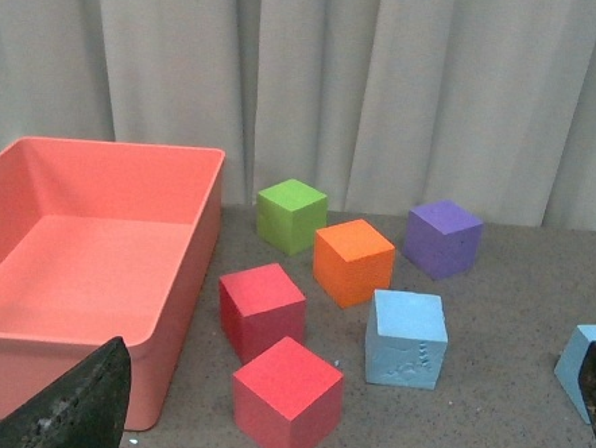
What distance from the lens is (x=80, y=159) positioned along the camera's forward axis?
25.30 inches

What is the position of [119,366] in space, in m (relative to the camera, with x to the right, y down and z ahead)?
(-0.031, 0.024, 0.091)

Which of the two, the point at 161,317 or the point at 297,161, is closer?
the point at 161,317

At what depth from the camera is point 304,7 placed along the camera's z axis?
0.601 metres

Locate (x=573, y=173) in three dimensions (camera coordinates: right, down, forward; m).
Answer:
(0.359, -0.065, 0.701)

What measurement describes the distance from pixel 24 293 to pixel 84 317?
8.0cm

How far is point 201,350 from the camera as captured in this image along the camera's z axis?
48.8cm

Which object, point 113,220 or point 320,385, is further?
point 113,220

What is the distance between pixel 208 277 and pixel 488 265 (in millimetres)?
329

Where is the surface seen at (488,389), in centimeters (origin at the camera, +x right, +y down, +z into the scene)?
(16.8, 14.5, 46.2)

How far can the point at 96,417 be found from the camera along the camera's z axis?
0.082 metres

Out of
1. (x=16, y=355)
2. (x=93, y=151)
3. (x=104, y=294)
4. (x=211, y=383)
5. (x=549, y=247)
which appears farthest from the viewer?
(x=549, y=247)

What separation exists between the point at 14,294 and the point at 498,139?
57.6 cm

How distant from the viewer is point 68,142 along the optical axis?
2.074 ft

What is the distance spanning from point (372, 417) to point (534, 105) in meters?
0.419

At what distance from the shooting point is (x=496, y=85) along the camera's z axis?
0.636 meters

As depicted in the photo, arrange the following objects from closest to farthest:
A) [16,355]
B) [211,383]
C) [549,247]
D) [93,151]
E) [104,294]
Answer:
[16,355], [211,383], [104,294], [93,151], [549,247]

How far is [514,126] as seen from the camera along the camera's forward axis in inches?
25.63

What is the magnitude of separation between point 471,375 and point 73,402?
1.496ft

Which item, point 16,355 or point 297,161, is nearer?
point 16,355

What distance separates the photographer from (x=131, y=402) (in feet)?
1.249

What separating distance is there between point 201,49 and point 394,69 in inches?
8.81

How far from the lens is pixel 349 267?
52.3 cm
